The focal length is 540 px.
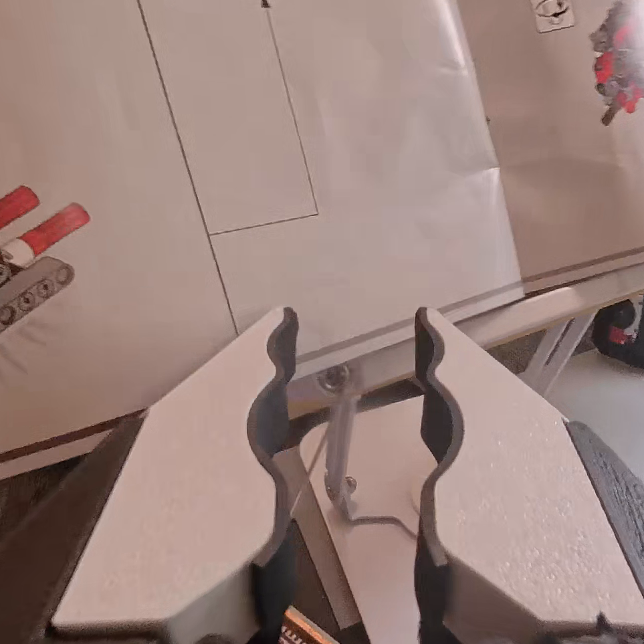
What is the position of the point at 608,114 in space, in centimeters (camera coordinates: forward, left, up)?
(20.8, -11.1, 7.9)

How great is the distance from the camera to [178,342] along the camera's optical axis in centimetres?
15.5

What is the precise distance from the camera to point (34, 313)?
0.464 ft

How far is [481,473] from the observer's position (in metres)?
0.081

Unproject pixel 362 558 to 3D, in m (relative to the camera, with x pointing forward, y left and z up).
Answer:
(0.299, -0.025, -0.138)

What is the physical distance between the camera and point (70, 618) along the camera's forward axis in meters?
0.063

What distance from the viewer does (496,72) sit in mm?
205

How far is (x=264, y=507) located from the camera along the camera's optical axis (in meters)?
0.076

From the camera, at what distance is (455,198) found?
195mm

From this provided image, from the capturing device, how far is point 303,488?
0.362 meters

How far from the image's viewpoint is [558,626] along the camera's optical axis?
5.8 centimetres
